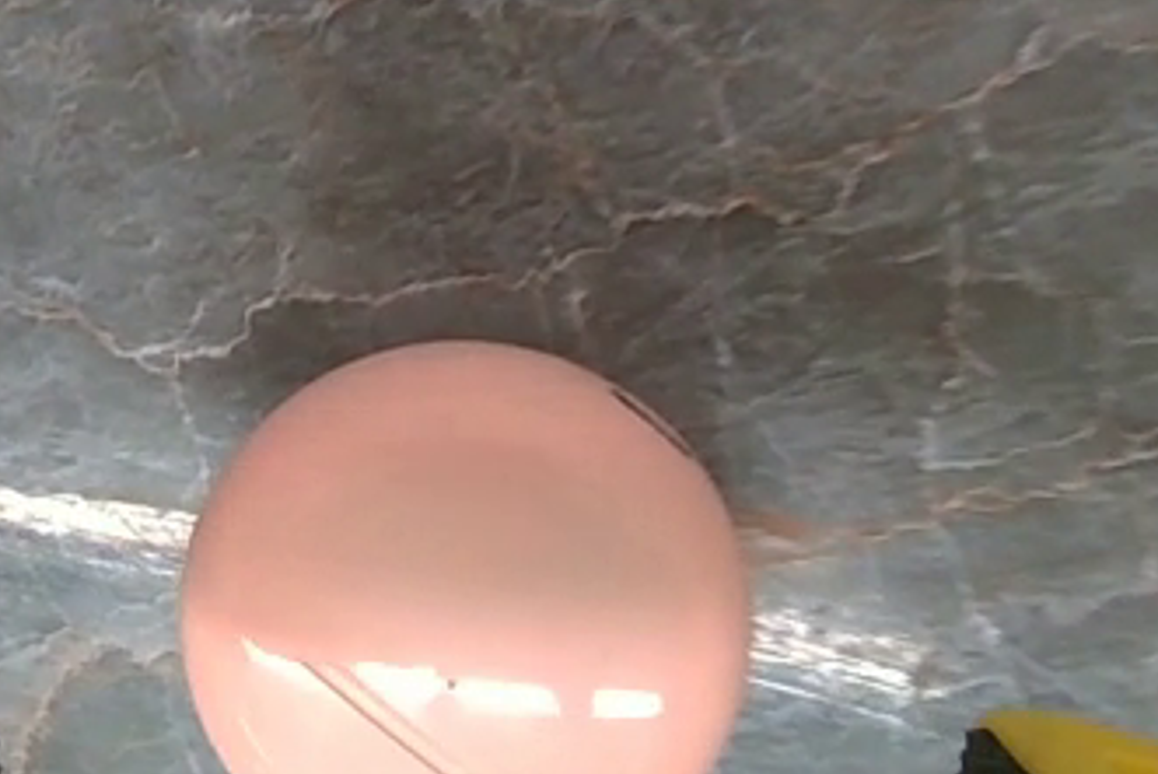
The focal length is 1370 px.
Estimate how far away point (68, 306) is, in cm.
12.9
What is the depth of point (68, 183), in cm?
12.6
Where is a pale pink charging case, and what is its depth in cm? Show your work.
Pixel: (467, 593)
Edges: (183, 619), (746, 619)
Size in pixels = 746 − 183 = 563 px
Real size ≈ 4.7 cm
Distance = focal length × real size / size in pixels = 1370 × 4.7 / 563 = 11.4 cm
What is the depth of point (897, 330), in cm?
12.1
